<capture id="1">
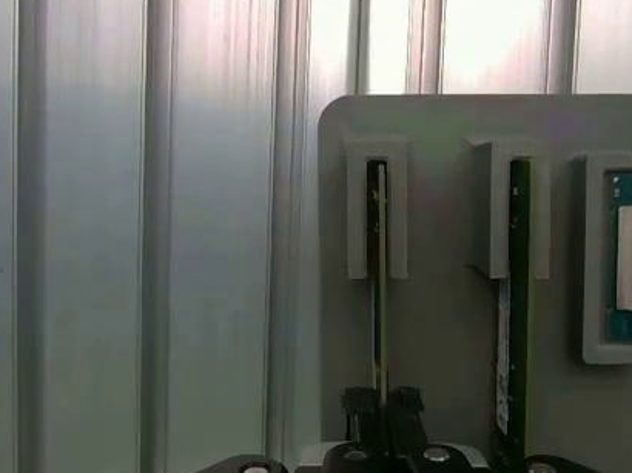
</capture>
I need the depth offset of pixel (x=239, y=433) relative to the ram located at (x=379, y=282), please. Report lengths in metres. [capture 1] By about 0.042 m.
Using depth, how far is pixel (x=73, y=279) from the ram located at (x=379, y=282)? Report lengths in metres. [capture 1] Roughly 0.101 m.
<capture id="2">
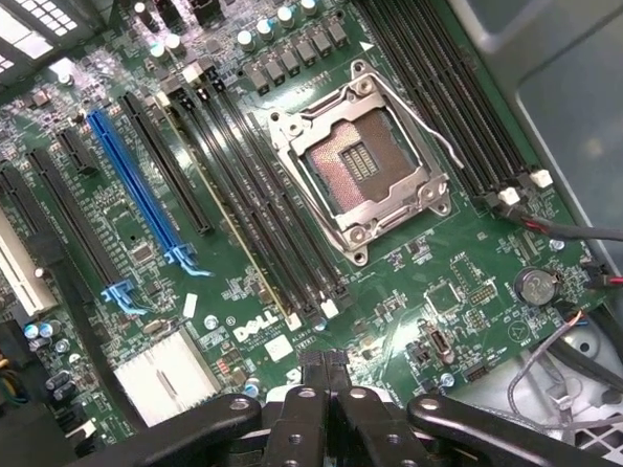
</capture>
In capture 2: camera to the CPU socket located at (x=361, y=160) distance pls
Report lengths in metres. Estimated at 0.238 m.
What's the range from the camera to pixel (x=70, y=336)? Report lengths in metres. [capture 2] It's about 0.237 m away.
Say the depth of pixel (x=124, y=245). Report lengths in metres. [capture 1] The depth is 0.192 m.
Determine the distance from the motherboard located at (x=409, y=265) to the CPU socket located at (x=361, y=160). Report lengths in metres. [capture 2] About 0.066 m apart.
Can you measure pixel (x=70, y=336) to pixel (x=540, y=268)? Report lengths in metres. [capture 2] That's roughly 0.278 m.
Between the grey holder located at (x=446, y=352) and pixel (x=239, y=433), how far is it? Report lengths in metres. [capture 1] 0.071 m or so.
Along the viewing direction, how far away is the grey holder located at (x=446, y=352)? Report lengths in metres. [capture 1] Depth: 0.175 m.
